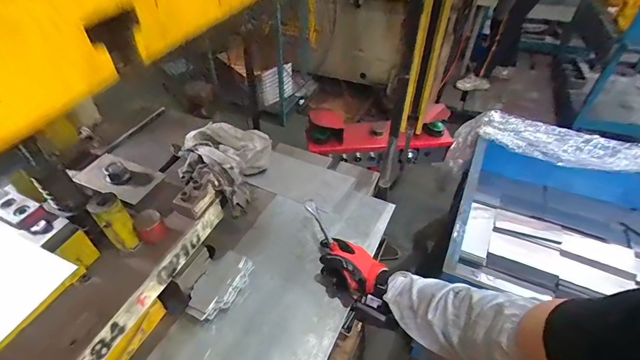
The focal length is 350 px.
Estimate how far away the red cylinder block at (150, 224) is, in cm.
55.3
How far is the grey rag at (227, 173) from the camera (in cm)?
84.3
